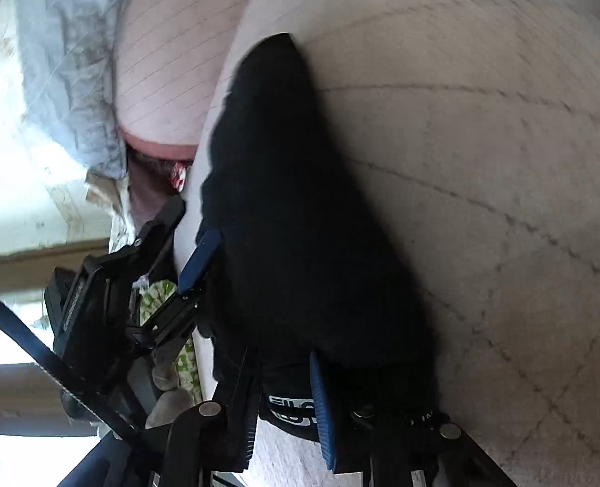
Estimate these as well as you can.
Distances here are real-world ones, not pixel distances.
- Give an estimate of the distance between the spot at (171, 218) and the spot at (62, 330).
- 9.5 centimetres
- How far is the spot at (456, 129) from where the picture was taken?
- 7.0 centimetres
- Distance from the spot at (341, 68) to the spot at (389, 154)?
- 5.5 centimetres
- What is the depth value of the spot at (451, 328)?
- 7.5 centimetres
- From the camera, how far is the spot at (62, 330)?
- 11.4 centimetres
